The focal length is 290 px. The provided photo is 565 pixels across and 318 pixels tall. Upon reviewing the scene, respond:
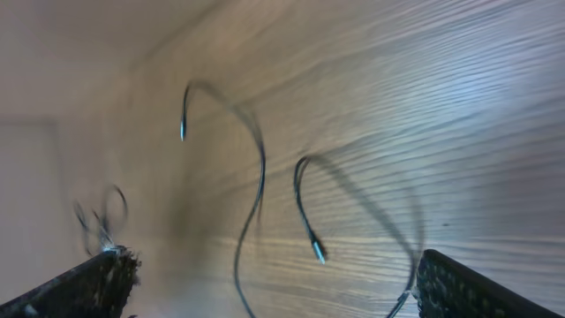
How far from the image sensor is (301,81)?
37.4cm

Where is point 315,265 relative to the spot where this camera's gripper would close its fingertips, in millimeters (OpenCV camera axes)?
(49, 112, 294)

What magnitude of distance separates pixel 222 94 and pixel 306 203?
21.9cm

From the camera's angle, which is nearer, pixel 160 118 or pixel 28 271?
pixel 160 118

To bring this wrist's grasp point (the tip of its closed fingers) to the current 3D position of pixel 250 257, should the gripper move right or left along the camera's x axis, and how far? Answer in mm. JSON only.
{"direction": "left", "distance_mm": 48}

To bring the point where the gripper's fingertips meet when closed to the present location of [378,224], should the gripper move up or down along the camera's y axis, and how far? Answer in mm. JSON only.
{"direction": "down", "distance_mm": 43}

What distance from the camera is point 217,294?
51.7 cm

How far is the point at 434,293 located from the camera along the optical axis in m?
0.09

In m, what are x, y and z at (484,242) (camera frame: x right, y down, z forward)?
(0.197, 0.082, 0.274)

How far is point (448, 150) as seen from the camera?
285mm

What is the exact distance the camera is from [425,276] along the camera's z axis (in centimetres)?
9.2

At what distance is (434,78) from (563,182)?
0.14 metres

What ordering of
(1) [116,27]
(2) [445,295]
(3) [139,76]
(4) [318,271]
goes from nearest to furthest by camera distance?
(2) [445,295], (4) [318,271], (1) [116,27], (3) [139,76]

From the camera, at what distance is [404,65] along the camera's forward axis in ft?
0.98

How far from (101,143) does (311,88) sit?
621 mm

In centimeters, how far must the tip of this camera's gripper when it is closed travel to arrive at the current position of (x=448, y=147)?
25.7

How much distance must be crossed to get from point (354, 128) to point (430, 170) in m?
0.09

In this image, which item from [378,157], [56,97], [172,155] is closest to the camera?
[378,157]

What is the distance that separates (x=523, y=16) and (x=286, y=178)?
0.970 ft

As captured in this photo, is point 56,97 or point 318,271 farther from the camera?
point 56,97

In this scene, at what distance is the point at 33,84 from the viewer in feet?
2.06

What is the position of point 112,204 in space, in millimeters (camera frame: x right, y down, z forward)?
(-428, 120, 728)

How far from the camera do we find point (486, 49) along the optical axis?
259 mm

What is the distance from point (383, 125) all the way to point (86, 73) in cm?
63.9

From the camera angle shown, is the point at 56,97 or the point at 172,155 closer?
the point at 172,155

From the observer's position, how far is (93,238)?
2.693ft

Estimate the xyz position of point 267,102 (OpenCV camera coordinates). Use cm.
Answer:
(-1.9, -7.8, 40.9)
